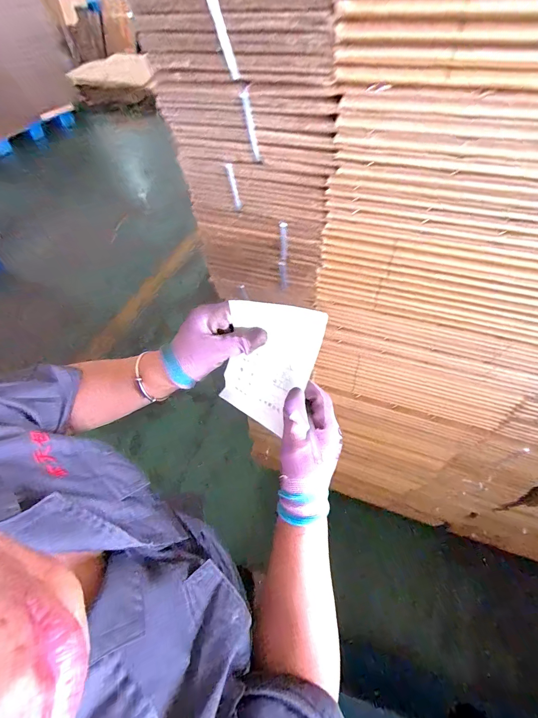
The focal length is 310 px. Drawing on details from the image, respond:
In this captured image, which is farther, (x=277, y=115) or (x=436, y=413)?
(x=436, y=413)

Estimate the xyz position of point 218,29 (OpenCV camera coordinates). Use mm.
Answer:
(-42, -273, 261)

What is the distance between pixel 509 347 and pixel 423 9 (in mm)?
387

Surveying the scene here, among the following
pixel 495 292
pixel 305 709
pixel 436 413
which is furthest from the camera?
pixel 436 413

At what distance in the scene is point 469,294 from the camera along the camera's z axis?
39.2cm

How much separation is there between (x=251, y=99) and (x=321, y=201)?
0.382 ft

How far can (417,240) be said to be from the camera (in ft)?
1.161

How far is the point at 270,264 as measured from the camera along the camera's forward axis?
45.1cm

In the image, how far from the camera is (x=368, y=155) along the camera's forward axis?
0.971 feet

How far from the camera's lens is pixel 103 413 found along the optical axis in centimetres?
40.5

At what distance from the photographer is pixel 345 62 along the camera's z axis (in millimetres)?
249

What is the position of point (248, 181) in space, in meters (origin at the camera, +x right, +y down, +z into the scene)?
(-0.024, -0.202, 0.358)

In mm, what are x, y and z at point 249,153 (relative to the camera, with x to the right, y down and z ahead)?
(-21, -213, 326)

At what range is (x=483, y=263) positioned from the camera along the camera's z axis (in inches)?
13.97

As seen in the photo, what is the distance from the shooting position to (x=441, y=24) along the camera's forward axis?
0.722 feet

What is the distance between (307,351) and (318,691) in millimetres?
310

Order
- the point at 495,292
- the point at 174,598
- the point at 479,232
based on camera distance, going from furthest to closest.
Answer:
the point at 495,292 > the point at 479,232 > the point at 174,598

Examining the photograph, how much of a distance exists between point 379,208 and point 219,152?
0.183m

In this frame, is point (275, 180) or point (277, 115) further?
point (275, 180)

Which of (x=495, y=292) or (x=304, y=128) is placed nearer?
(x=304, y=128)

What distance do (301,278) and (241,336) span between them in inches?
6.32

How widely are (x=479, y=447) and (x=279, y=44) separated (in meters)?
0.713

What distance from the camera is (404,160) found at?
0.292 meters
